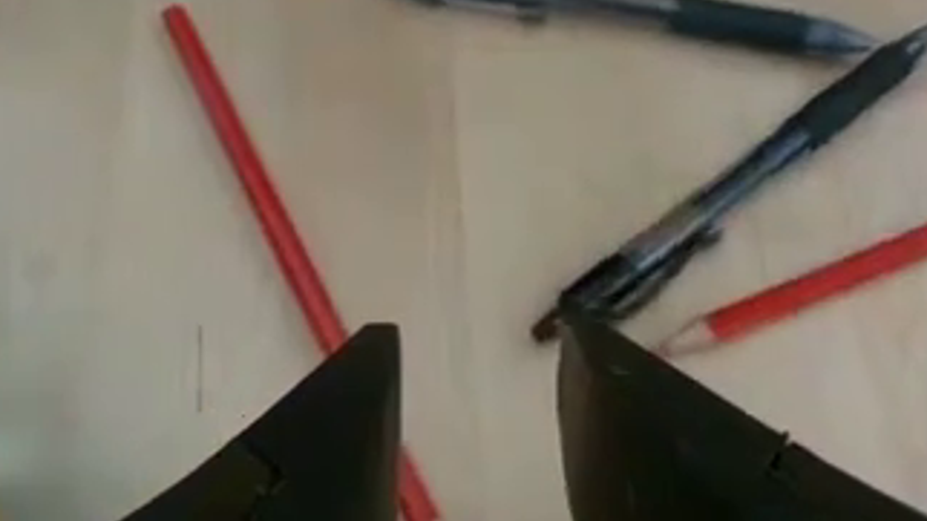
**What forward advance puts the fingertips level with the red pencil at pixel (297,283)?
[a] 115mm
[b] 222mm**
[a] 115mm

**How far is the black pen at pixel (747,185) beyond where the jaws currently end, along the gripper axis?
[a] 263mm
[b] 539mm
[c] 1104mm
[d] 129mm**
[d] 129mm

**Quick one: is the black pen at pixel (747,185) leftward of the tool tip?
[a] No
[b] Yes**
[a] No

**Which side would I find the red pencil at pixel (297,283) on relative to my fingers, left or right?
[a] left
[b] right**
[a] left

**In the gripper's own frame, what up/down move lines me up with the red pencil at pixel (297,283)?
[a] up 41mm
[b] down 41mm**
[b] down 41mm

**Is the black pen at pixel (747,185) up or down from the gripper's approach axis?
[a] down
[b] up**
[a] down

